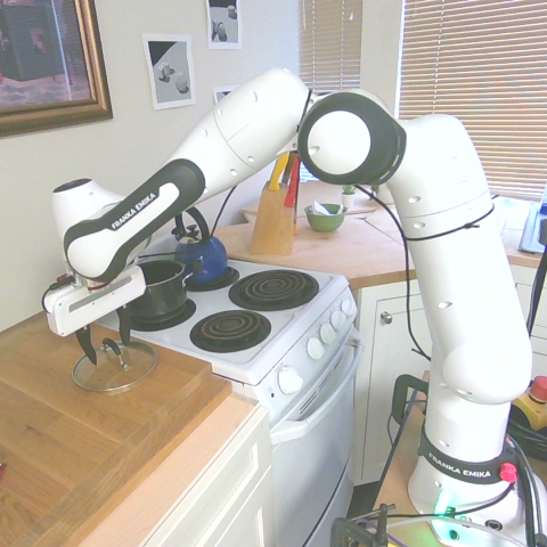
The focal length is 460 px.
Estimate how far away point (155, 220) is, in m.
0.636
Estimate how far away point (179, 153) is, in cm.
62.2
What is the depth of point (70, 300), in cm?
79.8
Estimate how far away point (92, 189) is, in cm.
75.0
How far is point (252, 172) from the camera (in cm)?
64.6
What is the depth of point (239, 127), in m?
0.592
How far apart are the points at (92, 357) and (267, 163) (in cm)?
50.5
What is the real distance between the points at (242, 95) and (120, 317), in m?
0.509
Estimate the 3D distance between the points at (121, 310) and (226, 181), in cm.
39.2
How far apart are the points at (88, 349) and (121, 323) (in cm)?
8.7
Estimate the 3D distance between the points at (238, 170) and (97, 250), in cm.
23.3
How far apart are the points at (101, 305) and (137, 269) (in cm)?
9.7
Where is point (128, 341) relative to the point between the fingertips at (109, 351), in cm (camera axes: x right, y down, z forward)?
3.3, -1.8, 1.6
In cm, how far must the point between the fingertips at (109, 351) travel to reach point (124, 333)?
4.6
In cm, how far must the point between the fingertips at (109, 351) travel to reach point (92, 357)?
4.8
